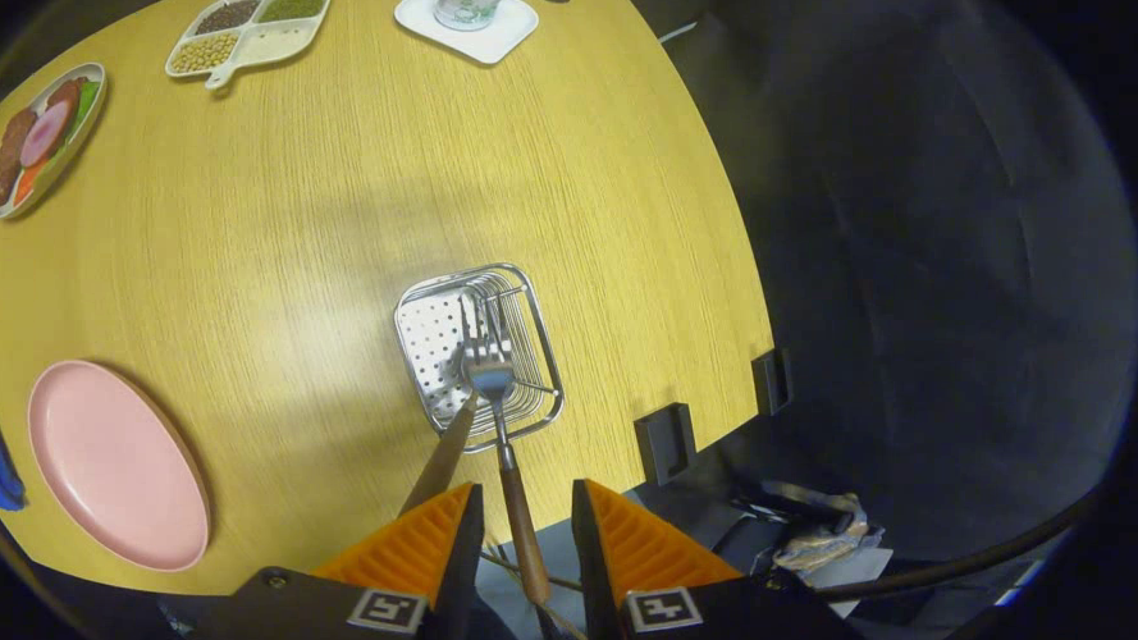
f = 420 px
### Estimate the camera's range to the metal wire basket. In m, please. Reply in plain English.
0.294 m.

